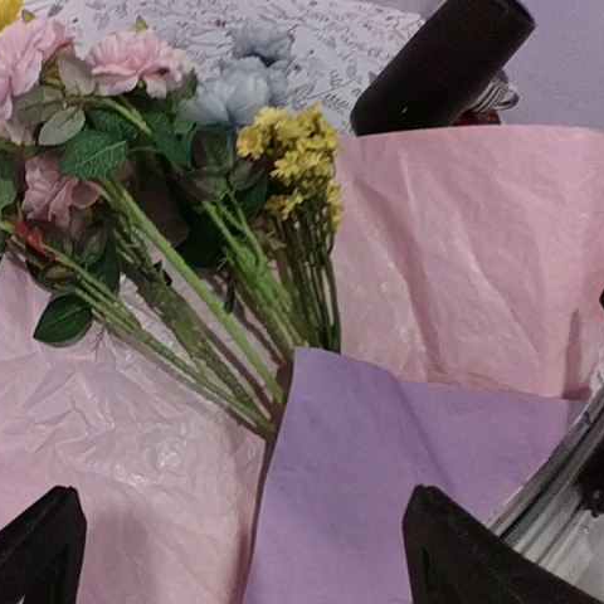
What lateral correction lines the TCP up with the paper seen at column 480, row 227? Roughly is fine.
My estimate is 8 inches right.
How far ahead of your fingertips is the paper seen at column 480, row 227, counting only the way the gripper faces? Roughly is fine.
10 inches or so.
